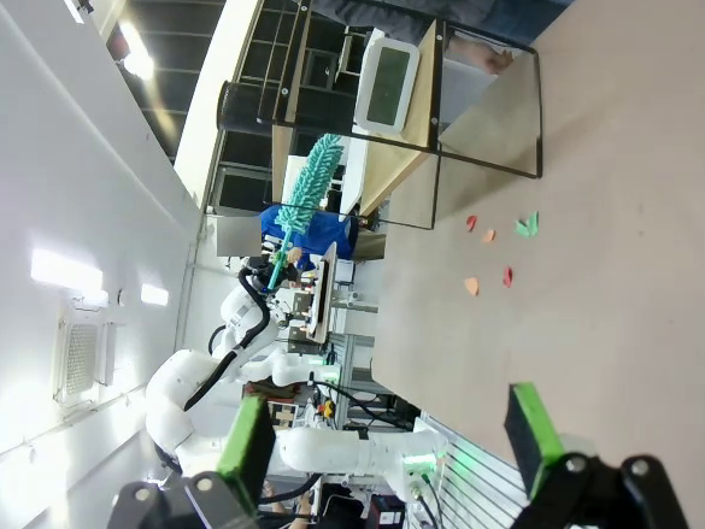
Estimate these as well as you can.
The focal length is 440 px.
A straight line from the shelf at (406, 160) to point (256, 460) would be 50.8 cm long.
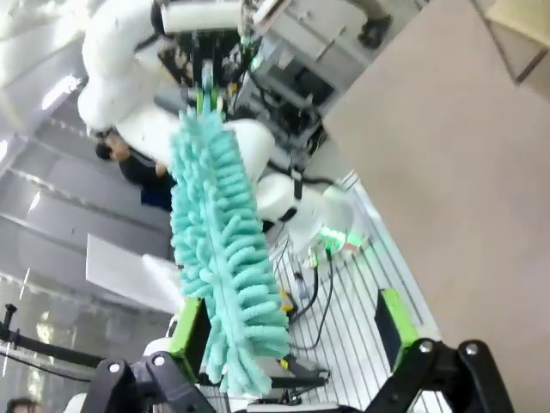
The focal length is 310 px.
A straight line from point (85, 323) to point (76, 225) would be 98.5 cm long.
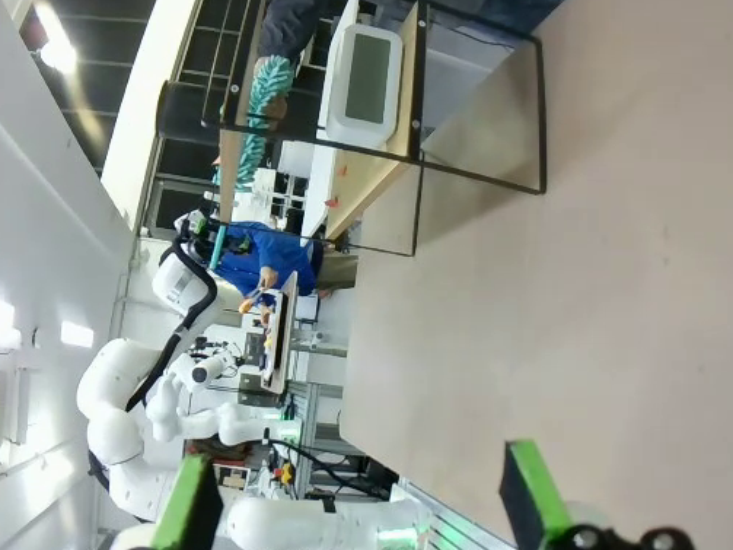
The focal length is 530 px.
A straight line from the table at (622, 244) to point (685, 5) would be 21.8 cm long.
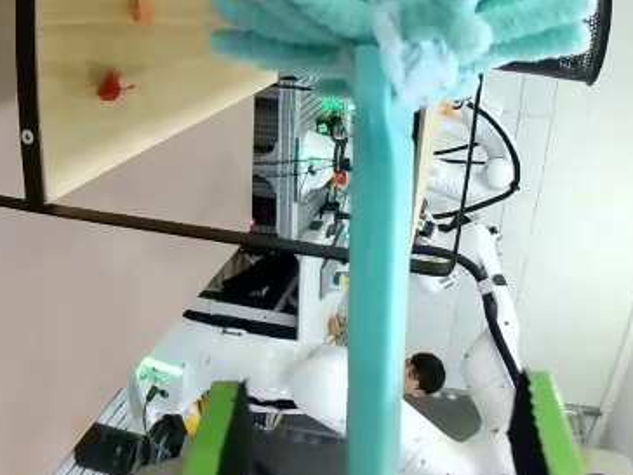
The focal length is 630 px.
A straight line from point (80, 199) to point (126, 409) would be 57.7 cm long.
